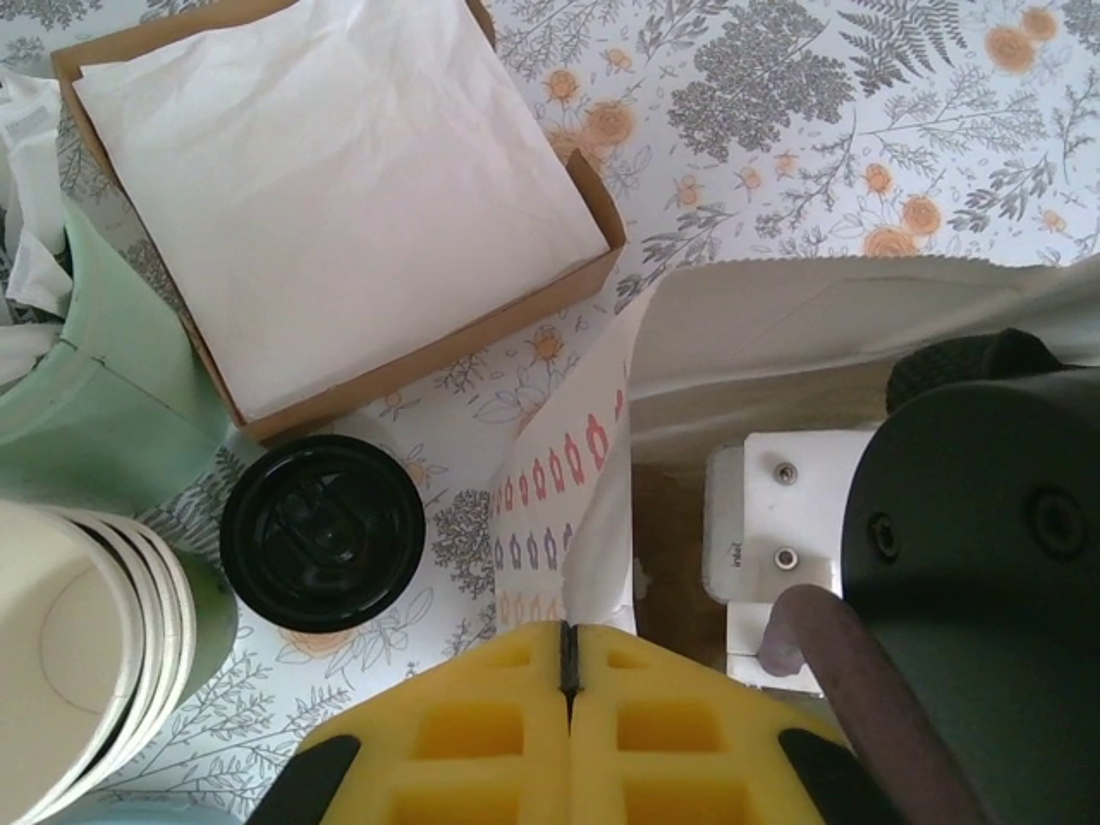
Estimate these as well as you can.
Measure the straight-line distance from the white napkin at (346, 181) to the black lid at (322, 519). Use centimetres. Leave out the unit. 17.0
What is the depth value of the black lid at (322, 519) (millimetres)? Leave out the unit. 323
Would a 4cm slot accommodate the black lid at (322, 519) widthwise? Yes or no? No
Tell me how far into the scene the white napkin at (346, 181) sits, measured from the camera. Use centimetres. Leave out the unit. 33.8
